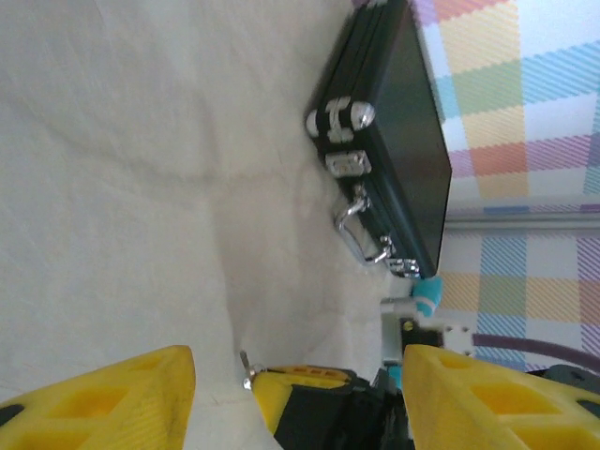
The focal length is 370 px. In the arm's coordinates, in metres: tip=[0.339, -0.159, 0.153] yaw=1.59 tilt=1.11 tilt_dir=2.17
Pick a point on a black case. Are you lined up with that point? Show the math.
Black case: at (373, 128)
Spot straight below the gripper: (38, 316)
Gap right in the image ≈ 0.221 m
Gap up in the image ≈ 0.131 m
Image right, in the arm's axes = (cos(yaw), sin(yaw)) = (cos(1.59), sin(1.59)) = (-0.019, 1.000)
Image up, in the arm's axes = (-sin(yaw), cos(yaw)) = (-1.000, -0.019)
Move = gap right × image right + gap up × image up = 0.221 × (-0.019, 1.000) + 0.131 × (-1.000, -0.019) = (-0.135, 0.219) m
New position = tip + move = (0.339, -0.159) + (-0.135, 0.219) = (0.204, 0.060) m
Length of the move = √((-0.135)² + 0.219²) = 0.257 m
Lined up (within 0.02 m)? 0.257 ≥ 0.02, so no
